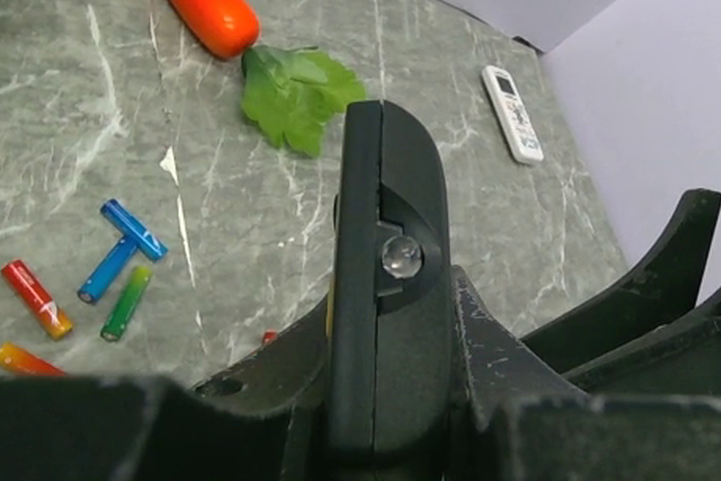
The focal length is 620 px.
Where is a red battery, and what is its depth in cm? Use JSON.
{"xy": [55, 321], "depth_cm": 30.0}
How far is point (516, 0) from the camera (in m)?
0.855
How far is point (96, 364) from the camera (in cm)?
31.3
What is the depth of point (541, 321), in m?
0.610
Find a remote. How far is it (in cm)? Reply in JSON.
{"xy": [500, 90], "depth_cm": 74.5}
